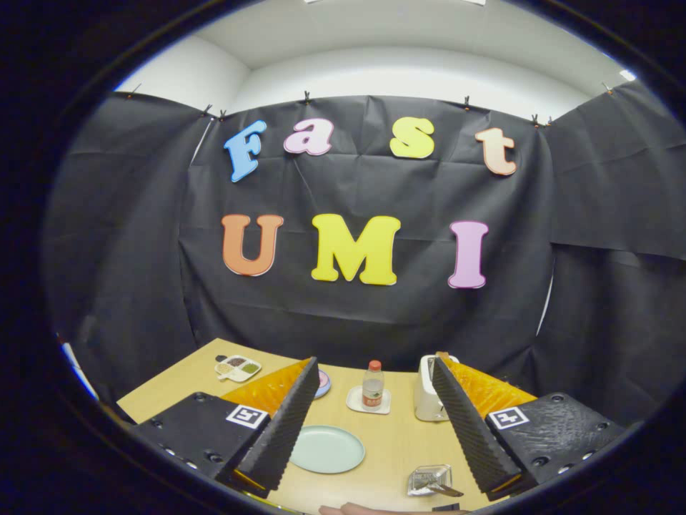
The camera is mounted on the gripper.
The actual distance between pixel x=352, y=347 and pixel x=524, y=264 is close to 85.5cm.
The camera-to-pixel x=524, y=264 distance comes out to 75.0cm.
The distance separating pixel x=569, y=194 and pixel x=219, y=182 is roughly 167.2cm.
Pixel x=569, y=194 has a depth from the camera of 57.4cm.
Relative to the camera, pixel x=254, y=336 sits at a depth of 99.0cm.
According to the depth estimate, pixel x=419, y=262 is 87.6cm from the camera.
